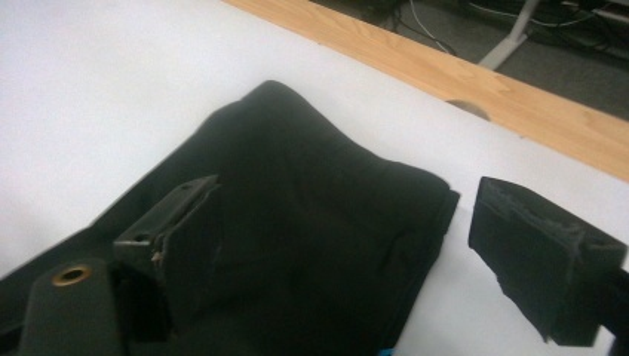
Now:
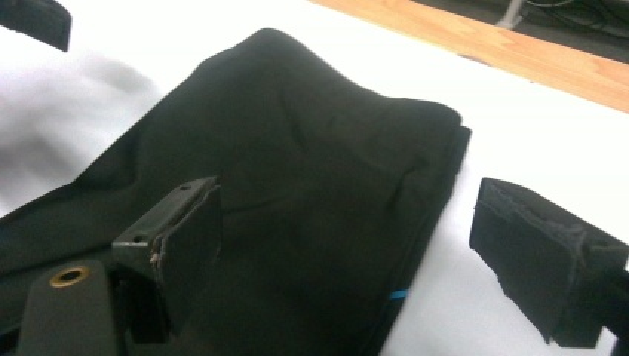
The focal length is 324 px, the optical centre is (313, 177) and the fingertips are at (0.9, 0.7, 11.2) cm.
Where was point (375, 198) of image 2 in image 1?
[367, 259]
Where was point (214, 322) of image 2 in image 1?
out of view
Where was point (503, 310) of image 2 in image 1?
out of view
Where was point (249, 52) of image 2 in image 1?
[255, 106]
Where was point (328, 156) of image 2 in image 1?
[326, 215]
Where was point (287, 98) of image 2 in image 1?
[289, 155]
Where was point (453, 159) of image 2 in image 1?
[440, 224]
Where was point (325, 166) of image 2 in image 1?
[323, 225]
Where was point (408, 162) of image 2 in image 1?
[399, 226]
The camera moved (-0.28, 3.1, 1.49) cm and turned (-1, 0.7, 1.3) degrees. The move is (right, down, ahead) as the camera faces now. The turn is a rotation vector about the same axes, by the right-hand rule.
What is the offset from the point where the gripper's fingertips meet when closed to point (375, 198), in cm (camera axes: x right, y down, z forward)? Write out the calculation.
Same point in image 1: (367, 259)
Lens distortion: small
With the camera's turn undone = (367, 259) rotated by (1, -0.7, -1.3) degrees = (364, 252)
Disparity in y = 252 - 198 = 54 px
Pixels from centre = 252 - 177 = 75 px
Depth = (focal length * move down - pixels from centre * move ahead) / disparity = (324 * 3.1 - 75 * 1.49) / 54 = (1004.4 - 111.75) / 54 = 892.65 / 54 = 16.5 cm
Right of the camera = (x - centre x) * depth / focal length = (375 - 313) * 16.5 / 324 = 3.2 cm
Down from the camera = (y - centre y) * depth / focal length = (198 - 177) * 16.5 / 324 = 1.1 cm
Offset = (right, down, depth) - fingertips = (3.2, 1.1, 16.5) - (0.9, 0.7, 11.2) = (2.3, 0.4, 5.3) cm
Is that point where the fingertips would close? no
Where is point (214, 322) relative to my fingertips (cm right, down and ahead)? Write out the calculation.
Same point in image 1: out of view, so can't triangulate
Estimated depth ~ 13.2 cm
Right of the camera = (x - centre x) * depth / focal length = (214 - 313) * 13.2 / 324 = -4.0 cm
Down from the camera = (y - centre y) * depth / focal length = (322 - 177) * 13.2 / 324 = 5.9 cm
Offset = (right, down, depth) - fingertips = (-4.0, 5.9, 13.2) - (0.9, 0.7, 11.2) = (-4.9, 5.2, 2.0) cm
Is that point where the fingertips would close? no
